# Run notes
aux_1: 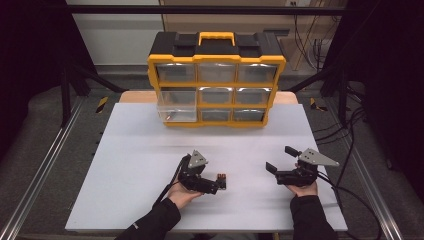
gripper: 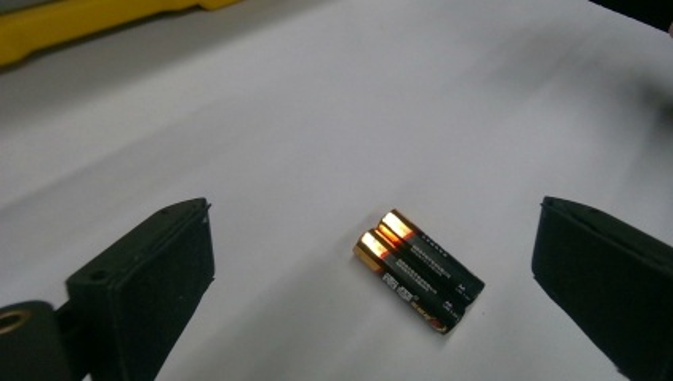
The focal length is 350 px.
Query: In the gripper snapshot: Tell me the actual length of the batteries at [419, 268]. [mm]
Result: 50
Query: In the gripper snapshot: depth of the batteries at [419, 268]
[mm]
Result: 142
